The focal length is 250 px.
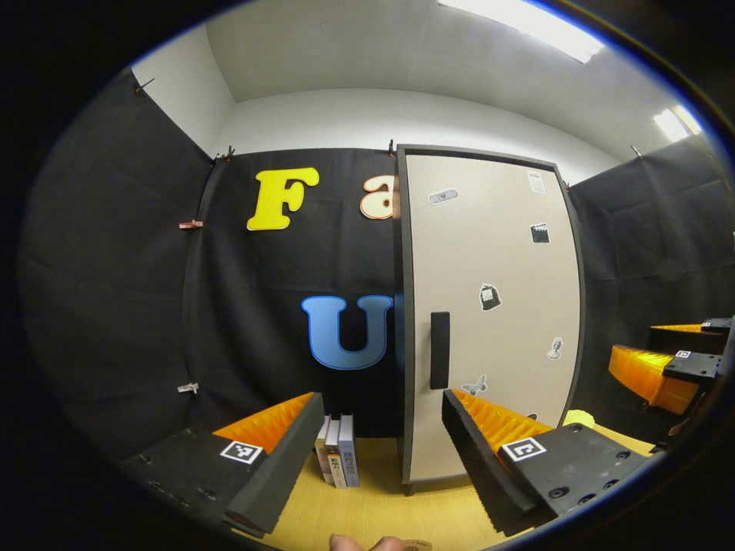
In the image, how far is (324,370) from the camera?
0.806 meters

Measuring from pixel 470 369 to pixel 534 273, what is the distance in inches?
9.13

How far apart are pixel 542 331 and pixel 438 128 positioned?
3.811 ft

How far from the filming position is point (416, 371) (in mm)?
377

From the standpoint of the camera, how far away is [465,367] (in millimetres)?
367

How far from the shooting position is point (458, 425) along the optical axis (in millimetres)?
100

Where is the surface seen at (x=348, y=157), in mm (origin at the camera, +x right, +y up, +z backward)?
(-88, 592, -963)

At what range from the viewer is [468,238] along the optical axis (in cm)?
39.9

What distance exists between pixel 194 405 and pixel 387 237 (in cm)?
108.8

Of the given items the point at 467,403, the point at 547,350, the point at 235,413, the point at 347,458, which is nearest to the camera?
the point at 467,403

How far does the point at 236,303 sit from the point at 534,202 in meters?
0.963

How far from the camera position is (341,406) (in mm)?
789

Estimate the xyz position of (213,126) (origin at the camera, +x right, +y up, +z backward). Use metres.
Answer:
(-0.896, 0.968, -0.940)

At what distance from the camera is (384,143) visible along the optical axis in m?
0.987

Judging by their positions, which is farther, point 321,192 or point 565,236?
point 321,192

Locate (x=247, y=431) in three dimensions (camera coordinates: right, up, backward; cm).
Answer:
(-6.0, -8.5, -8.5)

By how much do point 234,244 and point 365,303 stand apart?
1.855 ft

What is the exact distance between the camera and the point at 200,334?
2.473 ft

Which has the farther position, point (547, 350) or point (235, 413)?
point (235, 413)

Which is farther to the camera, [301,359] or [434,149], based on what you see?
[301,359]

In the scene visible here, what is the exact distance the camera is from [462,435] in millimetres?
92

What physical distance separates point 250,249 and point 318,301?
351 mm

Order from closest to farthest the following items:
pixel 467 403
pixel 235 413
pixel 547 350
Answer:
pixel 467 403, pixel 547 350, pixel 235 413
